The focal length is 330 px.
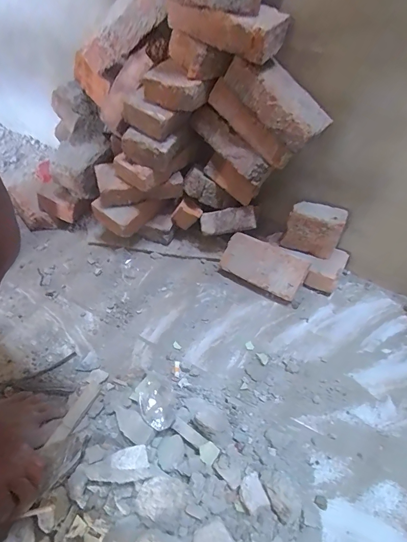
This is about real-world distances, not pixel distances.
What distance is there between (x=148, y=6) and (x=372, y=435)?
77.1 centimetres

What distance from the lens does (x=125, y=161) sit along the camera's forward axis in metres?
0.659

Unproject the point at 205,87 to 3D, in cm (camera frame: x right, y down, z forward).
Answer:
(0.1, -29.7, 60.9)

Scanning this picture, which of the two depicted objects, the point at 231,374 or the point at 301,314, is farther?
the point at 301,314

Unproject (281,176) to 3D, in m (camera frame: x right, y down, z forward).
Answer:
(0.158, -0.183, 0.723)

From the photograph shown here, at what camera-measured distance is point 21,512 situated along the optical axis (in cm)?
37.1

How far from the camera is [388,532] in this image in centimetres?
41.5

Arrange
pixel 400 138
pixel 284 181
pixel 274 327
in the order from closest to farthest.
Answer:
pixel 400 138 → pixel 274 327 → pixel 284 181

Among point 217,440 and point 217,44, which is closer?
point 217,440

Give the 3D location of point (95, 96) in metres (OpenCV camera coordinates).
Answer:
(-0.207, -0.321, 0.681)

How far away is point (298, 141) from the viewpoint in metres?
0.575

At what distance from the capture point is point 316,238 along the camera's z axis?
0.701 metres

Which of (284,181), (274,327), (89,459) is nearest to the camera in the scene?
(89,459)

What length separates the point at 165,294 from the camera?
69.2cm

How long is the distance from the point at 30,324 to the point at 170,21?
56.5cm

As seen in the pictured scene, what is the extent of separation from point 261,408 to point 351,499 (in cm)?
17.7

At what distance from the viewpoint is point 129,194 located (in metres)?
0.704

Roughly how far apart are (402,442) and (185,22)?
739 mm

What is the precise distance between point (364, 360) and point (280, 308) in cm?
18.5

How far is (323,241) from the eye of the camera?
698mm

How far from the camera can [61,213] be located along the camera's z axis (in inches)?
30.80

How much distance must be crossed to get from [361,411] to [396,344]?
173mm

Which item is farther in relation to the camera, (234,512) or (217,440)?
(217,440)
